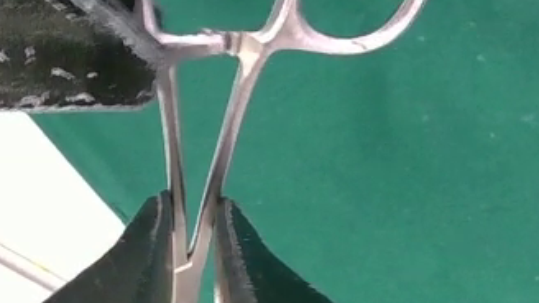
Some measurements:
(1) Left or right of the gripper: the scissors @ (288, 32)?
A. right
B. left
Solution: A
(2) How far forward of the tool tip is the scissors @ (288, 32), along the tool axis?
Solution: 0.3 inches.
